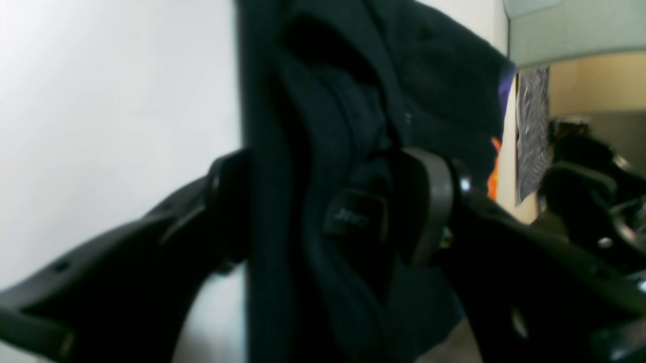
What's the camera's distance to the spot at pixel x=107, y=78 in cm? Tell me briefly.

Close to 7.3 centimetres.

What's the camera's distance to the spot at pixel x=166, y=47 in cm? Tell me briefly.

Close to 8.3 centimetres.

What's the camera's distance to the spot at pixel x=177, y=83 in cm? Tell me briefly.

Close to 8.5 centimetres.

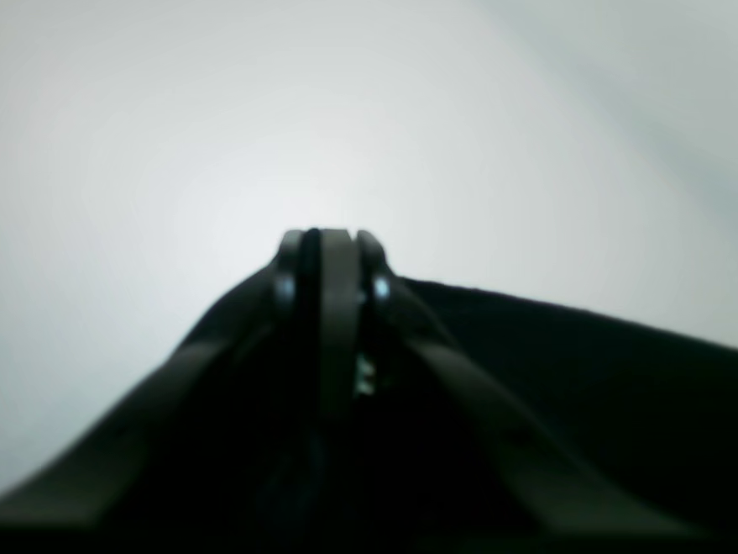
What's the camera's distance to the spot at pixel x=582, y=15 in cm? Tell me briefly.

Close to 16.4 centimetres.

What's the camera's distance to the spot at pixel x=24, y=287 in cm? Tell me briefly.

Close to 10.7 centimetres.

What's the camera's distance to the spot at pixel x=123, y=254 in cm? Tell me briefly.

Close to 11.4 centimetres.

